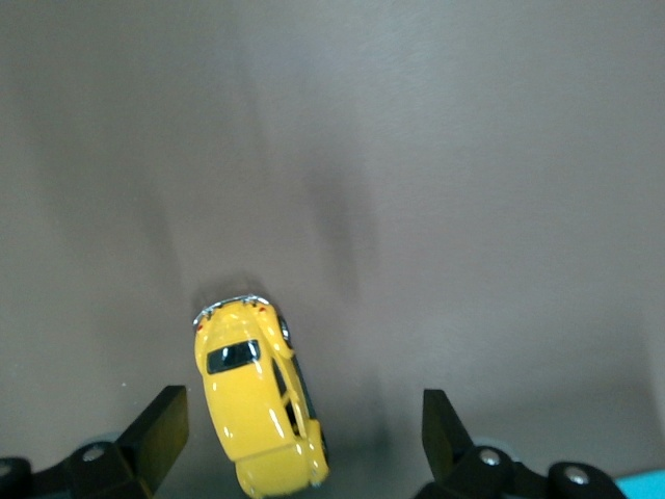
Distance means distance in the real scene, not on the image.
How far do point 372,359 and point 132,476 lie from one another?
13.7cm

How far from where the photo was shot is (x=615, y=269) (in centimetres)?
21.3

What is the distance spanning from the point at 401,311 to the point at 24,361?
0.677 ft

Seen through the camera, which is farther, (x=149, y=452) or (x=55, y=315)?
(x=55, y=315)

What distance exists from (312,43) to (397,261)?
119 mm

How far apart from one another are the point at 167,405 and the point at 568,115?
0.737ft

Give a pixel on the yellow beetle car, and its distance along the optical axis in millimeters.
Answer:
(258, 399), 187 millimeters

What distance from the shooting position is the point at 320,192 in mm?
208

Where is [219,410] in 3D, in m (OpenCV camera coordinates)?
(-0.054, 0.074, 0.187)

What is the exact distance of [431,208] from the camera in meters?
0.209

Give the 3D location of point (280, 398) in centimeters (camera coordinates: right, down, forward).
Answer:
(-2.6, 7.0, 19.0)

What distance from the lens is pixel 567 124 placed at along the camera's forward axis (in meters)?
0.205

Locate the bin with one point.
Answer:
(646, 487)

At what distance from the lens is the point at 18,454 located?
222mm

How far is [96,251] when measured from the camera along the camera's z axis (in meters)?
0.210

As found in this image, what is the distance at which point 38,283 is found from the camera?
0.212 m

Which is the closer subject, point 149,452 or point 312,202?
point 149,452

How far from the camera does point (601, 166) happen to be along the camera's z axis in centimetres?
20.7

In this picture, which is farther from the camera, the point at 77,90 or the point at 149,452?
the point at 77,90
